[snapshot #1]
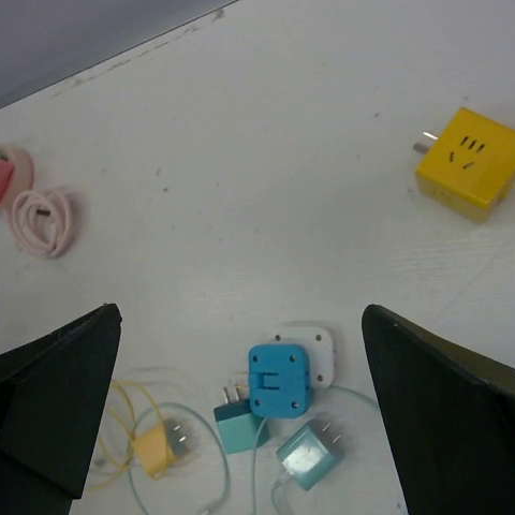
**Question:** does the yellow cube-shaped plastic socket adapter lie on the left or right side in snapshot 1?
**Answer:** right

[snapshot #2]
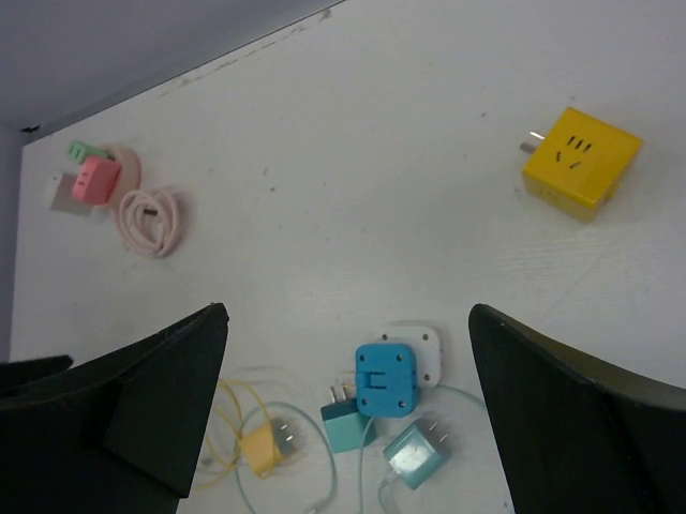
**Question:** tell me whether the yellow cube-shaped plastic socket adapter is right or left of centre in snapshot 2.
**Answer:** right

